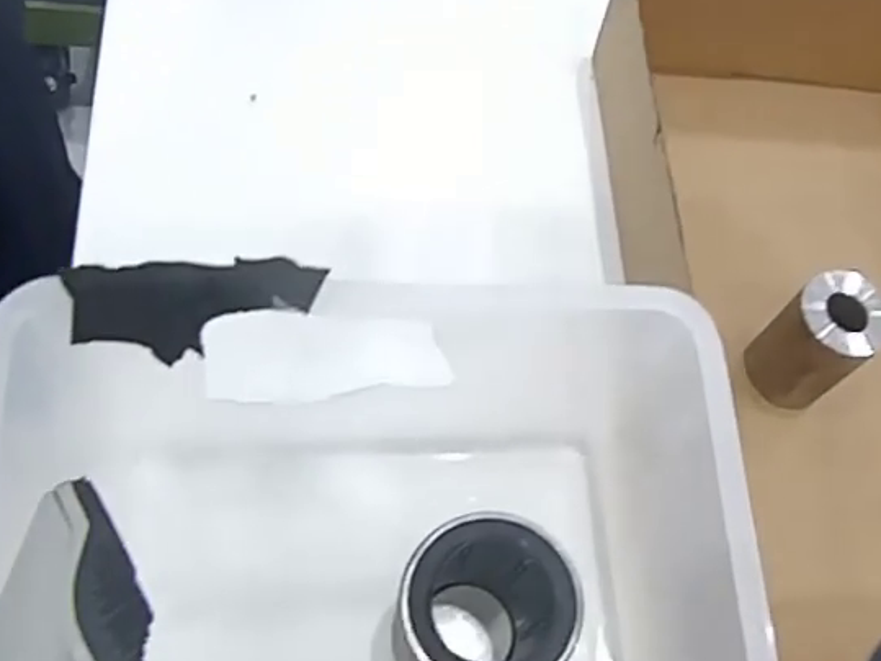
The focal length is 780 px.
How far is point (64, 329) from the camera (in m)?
0.21
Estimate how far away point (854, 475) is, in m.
0.33
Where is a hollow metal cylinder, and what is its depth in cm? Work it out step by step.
Pixel: (832, 328)
Edges: (757, 388), (877, 288)
Apparent size = sqrt((877 - 757)^2 + (388 - 288)^2) = 156 px
Real size: about 6.1 cm
Distance from the camera = focal length * real size / apparent size = 780 * 6.1 / 156 = 30.5 cm
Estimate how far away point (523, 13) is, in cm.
40.3
